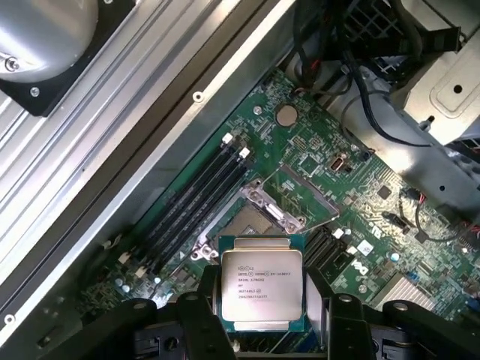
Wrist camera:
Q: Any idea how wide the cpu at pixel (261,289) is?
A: Around 4 cm across.
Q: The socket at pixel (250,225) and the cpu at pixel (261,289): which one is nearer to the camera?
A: The cpu is in front.
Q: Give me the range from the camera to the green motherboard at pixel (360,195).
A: 29 cm from the camera.
